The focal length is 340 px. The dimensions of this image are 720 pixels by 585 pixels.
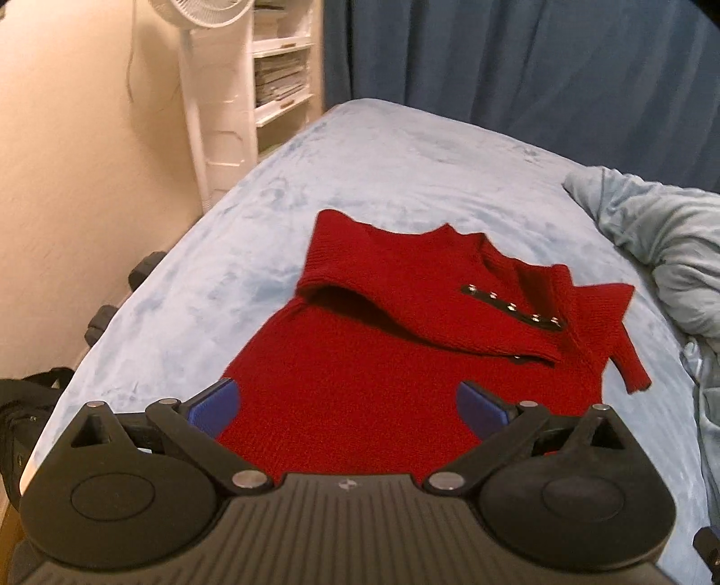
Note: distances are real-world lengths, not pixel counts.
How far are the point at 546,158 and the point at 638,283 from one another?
620 millimetres

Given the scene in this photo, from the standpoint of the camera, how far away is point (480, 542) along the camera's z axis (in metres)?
0.042

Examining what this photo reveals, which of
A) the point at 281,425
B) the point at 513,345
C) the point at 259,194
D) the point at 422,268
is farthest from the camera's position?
the point at 259,194

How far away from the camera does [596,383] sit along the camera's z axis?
0.372m

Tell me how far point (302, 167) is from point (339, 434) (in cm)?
58.7

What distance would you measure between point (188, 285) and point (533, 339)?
0.488m

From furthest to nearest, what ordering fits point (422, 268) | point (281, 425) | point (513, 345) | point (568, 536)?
point (422, 268) → point (513, 345) → point (281, 425) → point (568, 536)

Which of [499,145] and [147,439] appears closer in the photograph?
[147,439]

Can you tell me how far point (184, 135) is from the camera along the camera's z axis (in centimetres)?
89.8

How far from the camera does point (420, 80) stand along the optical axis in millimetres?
1039

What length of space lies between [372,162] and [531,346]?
1.862 ft

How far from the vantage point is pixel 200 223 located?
0.548 meters

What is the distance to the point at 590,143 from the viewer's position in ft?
3.104

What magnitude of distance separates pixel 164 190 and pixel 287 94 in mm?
550

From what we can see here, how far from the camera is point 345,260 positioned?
1.372 feet

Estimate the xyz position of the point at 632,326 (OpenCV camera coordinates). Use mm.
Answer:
(532, 51, 468)

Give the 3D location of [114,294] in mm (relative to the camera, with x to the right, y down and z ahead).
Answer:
(-702, -18, 803)

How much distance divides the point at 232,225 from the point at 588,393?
61.0cm

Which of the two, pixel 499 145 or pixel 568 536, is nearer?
pixel 568 536

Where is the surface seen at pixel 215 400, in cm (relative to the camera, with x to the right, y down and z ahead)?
(-5.1, 3.7, 11.3)

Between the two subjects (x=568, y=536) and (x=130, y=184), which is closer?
(x=568, y=536)

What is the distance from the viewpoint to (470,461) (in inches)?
2.61

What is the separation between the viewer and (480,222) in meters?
0.625
